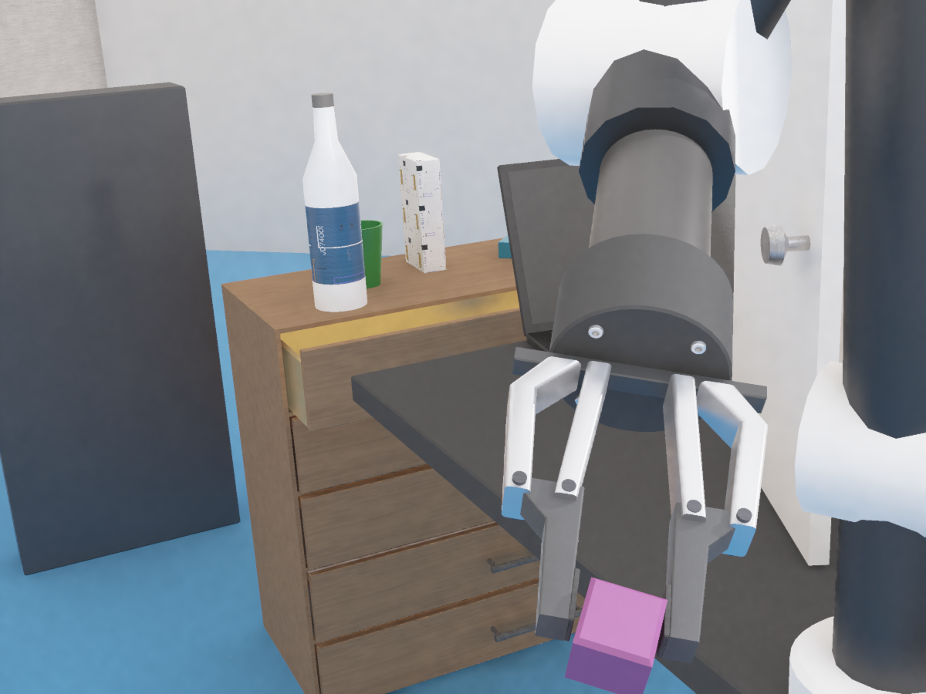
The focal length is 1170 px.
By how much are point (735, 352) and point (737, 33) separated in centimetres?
53.7

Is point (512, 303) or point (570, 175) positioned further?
point (512, 303)

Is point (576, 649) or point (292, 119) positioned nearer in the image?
point (576, 649)

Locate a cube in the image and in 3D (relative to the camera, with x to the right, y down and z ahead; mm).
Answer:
[616, 638], at (41, 79, 315)

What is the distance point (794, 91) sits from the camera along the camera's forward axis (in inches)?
30.36

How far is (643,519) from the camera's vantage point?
0.887 meters

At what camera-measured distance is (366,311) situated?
1.650m

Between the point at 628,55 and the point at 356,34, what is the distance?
4.032 meters

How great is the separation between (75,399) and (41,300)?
202mm

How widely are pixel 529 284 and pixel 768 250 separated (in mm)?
569

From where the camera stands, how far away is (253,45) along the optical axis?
4511 mm

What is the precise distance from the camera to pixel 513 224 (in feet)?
4.298

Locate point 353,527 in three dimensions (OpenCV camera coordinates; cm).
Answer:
(-16.1, 26.4, 171.0)

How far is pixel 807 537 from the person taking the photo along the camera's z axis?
800 mm

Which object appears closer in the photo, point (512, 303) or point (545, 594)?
point (545, 594)

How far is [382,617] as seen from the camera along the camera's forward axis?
1.773 meters

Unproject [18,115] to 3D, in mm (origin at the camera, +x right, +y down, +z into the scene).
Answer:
(-775, -405, 2034)

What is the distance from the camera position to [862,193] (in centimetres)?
52.9
